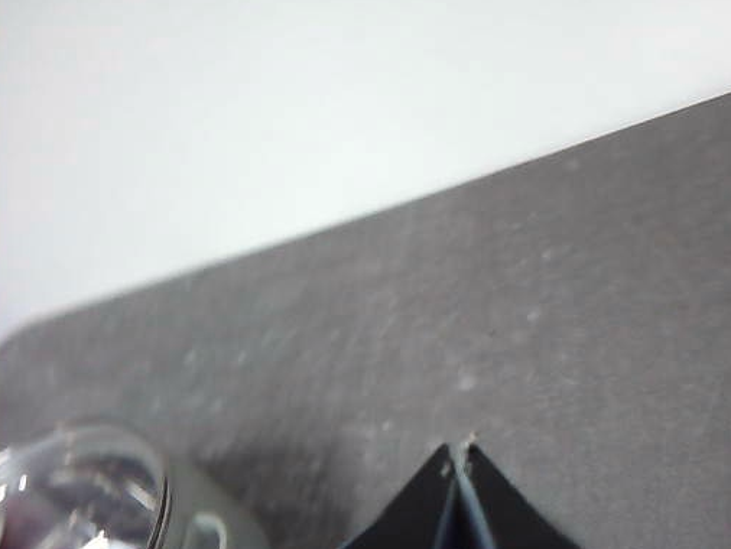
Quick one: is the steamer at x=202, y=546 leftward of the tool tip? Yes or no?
yes
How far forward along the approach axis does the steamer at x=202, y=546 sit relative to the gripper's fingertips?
191 mm
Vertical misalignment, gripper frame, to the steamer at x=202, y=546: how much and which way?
down: 176 mm
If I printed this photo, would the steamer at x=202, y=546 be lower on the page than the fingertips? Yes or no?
yes
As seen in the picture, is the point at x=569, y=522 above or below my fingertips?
below
